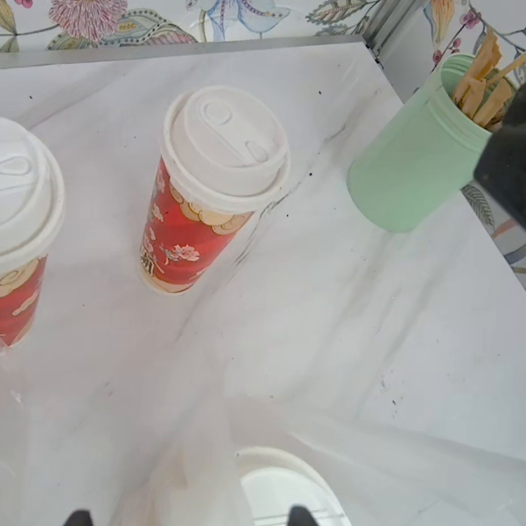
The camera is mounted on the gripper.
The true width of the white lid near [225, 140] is 7.8 cm.
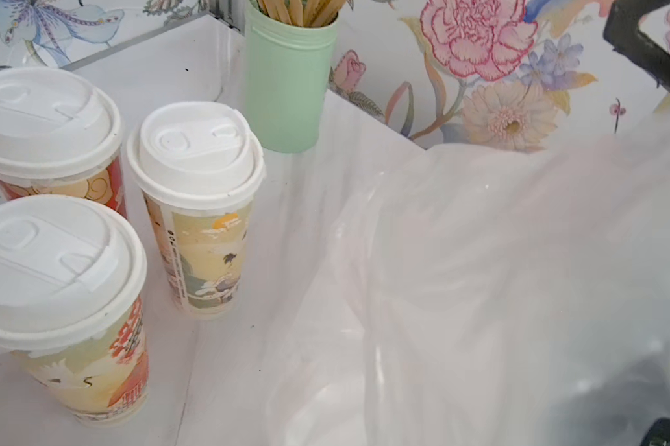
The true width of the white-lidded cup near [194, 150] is 8.1 cm.
